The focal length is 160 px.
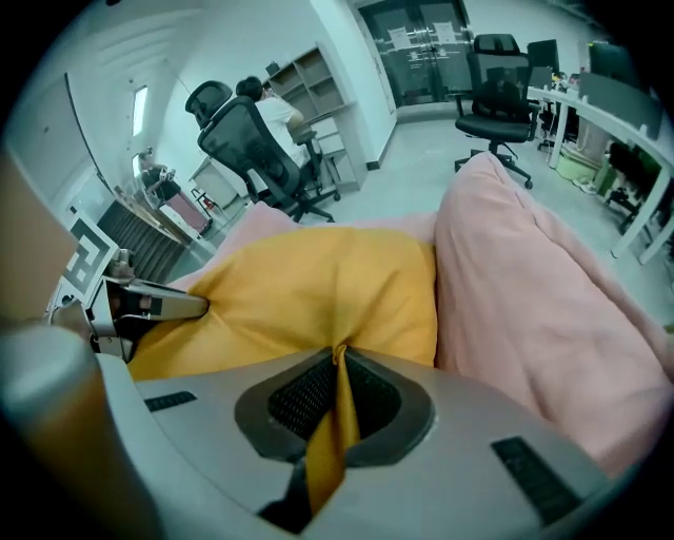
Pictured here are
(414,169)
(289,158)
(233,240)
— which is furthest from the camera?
(414,169)

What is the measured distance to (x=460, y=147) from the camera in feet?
3.976

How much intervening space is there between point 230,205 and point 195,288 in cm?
265.5

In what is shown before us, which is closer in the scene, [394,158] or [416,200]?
[416,200]

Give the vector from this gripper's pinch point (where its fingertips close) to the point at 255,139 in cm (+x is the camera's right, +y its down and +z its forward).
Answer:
(-43.9, -75.1, 54.8)

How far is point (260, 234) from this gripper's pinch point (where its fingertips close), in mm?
365

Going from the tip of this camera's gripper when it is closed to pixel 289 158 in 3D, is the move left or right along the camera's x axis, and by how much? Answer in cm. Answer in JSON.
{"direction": "left", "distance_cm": 28.5}

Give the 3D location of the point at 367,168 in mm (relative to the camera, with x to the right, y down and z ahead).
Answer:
(286, -1039, 1450)

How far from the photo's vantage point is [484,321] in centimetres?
10.6

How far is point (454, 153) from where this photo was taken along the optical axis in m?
1.181

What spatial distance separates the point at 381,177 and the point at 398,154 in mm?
549

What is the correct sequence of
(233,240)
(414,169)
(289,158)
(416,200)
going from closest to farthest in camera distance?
(233,240) → (289,158) → (416,200) → (414,169)

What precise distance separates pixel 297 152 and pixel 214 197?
2045 mm

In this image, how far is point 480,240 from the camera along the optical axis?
0.133 metres

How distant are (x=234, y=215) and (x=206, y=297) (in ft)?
6.192

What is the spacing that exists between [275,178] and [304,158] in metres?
0.271

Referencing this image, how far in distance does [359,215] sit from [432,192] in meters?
0.574

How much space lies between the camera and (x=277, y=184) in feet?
2.899

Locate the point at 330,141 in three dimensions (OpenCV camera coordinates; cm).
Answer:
(-6.7, -99.3, 103.8)

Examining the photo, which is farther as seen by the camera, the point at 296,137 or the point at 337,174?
the point at 337,174

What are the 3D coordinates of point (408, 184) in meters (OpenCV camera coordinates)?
(0.566, -0.707, 1.155)

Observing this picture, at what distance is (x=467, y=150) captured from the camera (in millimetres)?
1142

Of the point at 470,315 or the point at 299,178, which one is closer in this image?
the point at 470,315

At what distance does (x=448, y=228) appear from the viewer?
0.646ft

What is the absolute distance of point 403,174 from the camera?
1253mm

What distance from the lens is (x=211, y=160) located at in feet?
5.566
